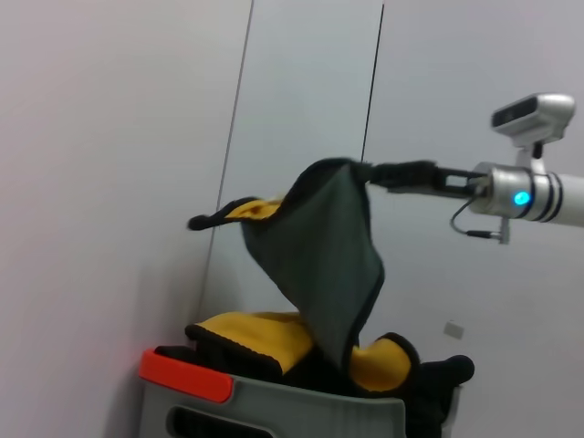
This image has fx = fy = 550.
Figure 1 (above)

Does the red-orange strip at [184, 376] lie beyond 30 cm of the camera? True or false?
True.

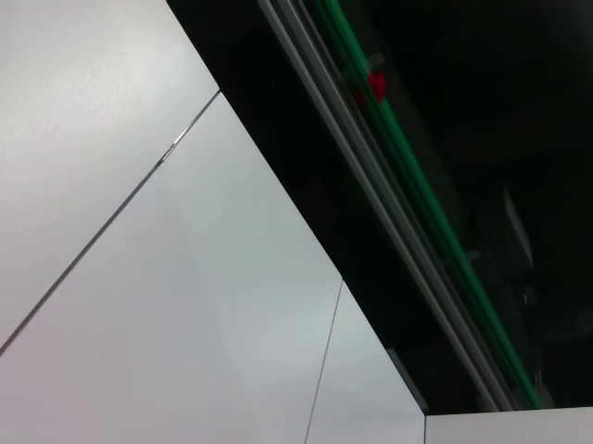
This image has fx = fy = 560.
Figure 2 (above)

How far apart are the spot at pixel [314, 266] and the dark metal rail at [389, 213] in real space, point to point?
Straight-line distance, the spot at pixel [314, 266] to the dark metal rail at [389, 213]: 150.5 cm.

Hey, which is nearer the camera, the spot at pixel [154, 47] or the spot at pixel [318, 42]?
Between the spot at pixel [154, 47] and the spot at pixel [318, 42], the lens is nearest to the spot at pixel [154, 47].

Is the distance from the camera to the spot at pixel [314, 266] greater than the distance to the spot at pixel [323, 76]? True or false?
False.

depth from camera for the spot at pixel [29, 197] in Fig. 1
The range from the camera to the spot at pixel [29, 197] in Fig. 1 is 45.2 cm.

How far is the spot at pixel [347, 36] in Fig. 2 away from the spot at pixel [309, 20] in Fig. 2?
The spot at pixel [309, 20] in Fig. 2 lies at a distance from the spot at pixel [347, 36] in Fig. 2 of about 15.5 cm.

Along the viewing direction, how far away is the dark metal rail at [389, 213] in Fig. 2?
Measured from the camera, the dark metal rail at [389, 213] in Fig. 2 is 240.8 cm away.

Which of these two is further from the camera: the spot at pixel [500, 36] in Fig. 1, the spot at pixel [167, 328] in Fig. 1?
As for the spot at pixel [500, 36] in Fig. 1 and the spot at pixel [167, 328] in Fig. 1, the farther away is the spot at pixel [500, 36] in Fig. 1.

